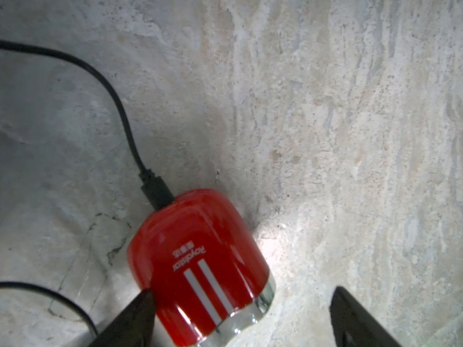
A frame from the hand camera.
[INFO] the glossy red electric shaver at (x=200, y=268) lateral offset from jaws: Left by 1.8 cm
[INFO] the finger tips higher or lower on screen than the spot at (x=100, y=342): Higher
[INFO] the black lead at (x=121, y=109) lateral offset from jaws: Left by 6.3 cm
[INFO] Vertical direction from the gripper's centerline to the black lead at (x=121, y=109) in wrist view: Up
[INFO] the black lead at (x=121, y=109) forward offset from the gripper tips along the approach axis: 5.5 cm
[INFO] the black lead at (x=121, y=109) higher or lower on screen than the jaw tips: Higher
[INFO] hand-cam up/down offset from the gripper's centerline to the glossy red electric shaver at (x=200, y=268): Up by 1.0 cm
